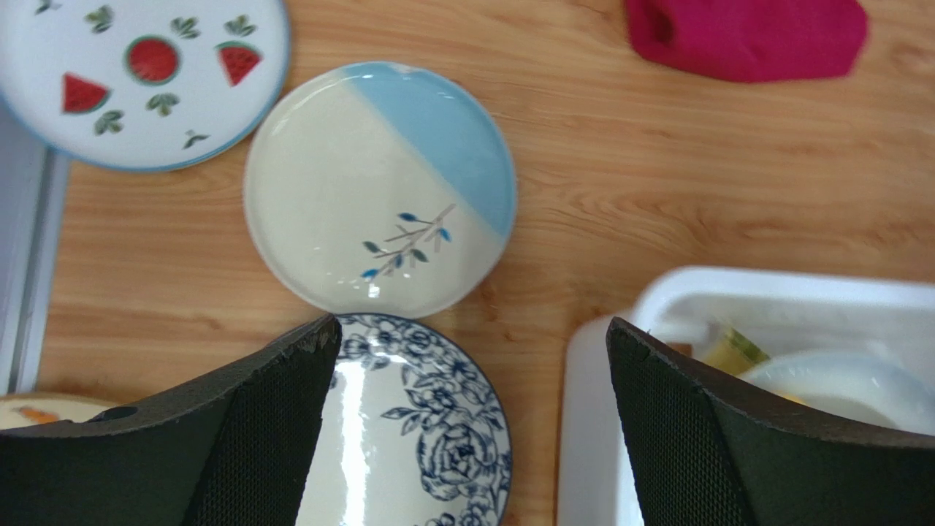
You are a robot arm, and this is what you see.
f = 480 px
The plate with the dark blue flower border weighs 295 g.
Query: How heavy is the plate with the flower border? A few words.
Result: 295 g
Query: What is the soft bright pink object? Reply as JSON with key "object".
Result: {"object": "cloth"}
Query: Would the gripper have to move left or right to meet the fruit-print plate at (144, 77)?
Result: It's left for the fruit-print plate at (144, 77).
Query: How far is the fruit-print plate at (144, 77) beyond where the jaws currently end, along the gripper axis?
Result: Around 260 millimetres to go.
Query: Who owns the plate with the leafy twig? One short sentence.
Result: I can't tell from the photo who owns it.
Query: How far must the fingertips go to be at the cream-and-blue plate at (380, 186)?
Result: The gap is 253 millimetres.
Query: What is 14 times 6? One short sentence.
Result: 14 times 6 is 84.
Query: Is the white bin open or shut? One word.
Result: Open
